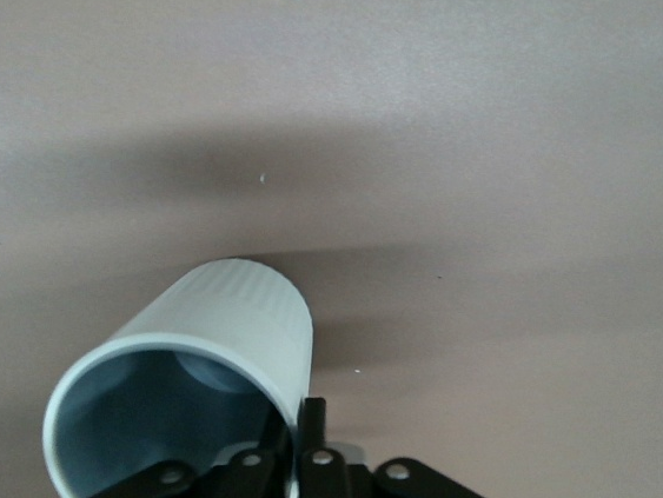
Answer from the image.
[request] Tell me the distance from the camera to the spot at pixel (550,473). I need it in mm. A rough figure will do.
[reply] 264
[request] Estimate the distance from the camera to the spot at pixel (435,46). I need it in mm. A rough figure will do.
[reply] 200
[request] How far does the camera sit from the spot at pixel (230,167) in mm? A rough figure will do.
[reply] 215
